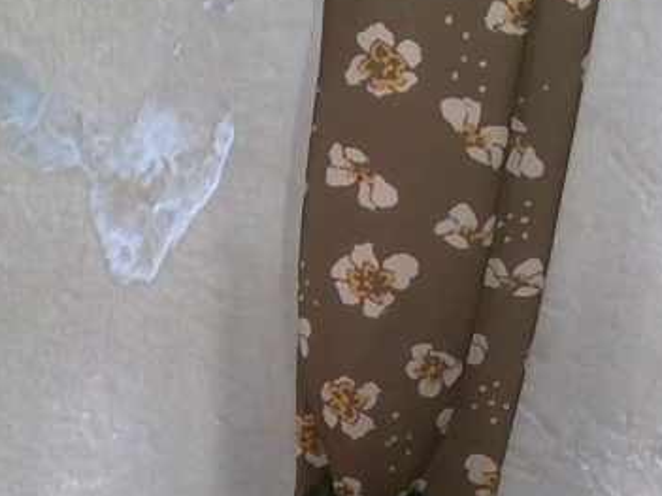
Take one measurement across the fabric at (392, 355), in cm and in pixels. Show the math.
Physical size ≈ 3.9 cm
Edges: (299, 347), (522, 368)
Size in pixels = √((522 − 299)² + (368 − 347)²) = 224 px
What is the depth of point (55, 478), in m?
0.15
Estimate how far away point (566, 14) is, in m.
0.13
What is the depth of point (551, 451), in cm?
15.2
